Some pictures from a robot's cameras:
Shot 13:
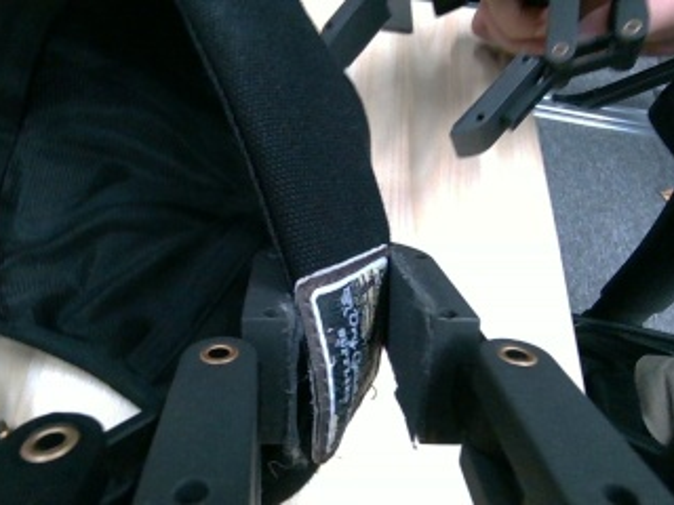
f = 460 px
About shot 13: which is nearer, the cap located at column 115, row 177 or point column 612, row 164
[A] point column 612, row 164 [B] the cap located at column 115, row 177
B
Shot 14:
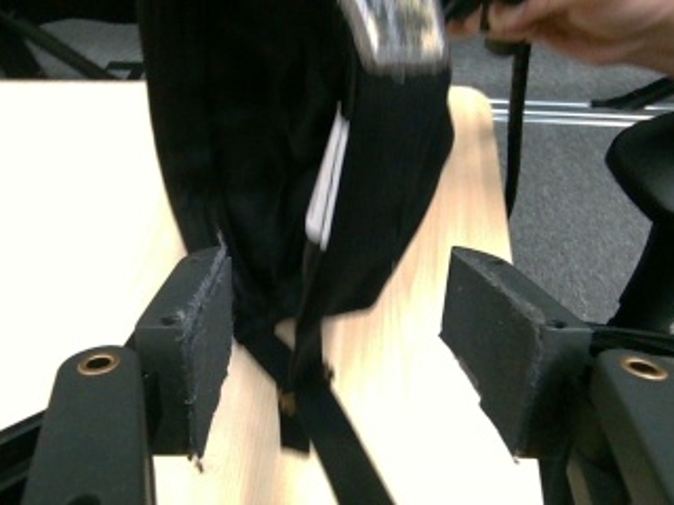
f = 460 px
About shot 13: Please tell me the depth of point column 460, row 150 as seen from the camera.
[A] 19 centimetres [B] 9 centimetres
A
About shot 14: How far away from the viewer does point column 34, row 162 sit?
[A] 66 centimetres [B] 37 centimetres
B
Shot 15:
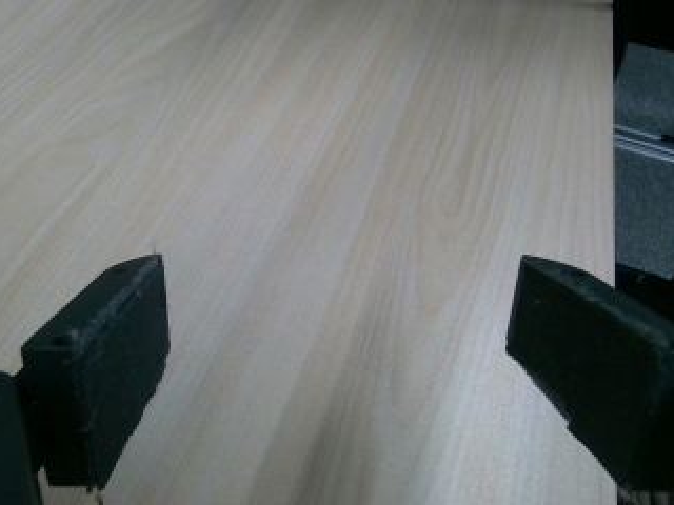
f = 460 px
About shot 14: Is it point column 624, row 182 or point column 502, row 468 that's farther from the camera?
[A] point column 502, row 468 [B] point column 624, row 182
B
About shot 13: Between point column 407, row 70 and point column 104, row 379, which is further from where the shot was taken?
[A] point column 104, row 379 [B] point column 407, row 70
B
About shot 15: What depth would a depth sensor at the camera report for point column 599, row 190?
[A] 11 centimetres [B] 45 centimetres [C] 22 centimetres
C
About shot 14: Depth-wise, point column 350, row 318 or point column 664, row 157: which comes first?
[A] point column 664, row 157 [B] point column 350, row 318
B
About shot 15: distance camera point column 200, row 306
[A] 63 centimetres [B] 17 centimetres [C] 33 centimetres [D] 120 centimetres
B
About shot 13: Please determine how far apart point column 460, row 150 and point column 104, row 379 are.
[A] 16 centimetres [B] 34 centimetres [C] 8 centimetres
A
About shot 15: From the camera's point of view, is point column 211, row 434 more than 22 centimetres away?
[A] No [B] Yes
A
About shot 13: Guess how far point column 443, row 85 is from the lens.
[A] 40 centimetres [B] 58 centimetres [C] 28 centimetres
C
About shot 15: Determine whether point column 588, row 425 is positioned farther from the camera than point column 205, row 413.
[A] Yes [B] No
B
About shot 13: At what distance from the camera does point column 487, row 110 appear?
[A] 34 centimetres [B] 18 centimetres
B
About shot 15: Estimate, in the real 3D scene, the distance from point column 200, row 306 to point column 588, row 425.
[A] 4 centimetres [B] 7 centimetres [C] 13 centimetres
C
